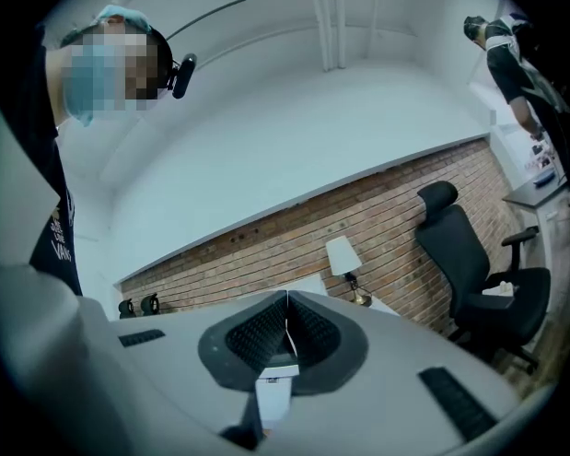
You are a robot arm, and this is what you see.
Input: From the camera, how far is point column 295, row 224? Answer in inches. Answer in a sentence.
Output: The depth of point column 295, row 224 is 35.0 inches.
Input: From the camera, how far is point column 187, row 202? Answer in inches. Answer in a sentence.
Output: The depth of point column 187, row 202 is 38.1 inches.
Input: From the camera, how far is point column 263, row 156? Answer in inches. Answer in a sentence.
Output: The depth of point column 263, row 156 is 34.7 inches.
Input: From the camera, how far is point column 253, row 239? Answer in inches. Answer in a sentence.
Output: The depth of point column 253, row 239 is 36.7 inches.
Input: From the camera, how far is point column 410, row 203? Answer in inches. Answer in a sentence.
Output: The depth of point column 410, row 203 is 29.0 inches.
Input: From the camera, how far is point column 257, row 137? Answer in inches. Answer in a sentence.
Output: The depth of point column 257, row 137 is 36.7 inches.
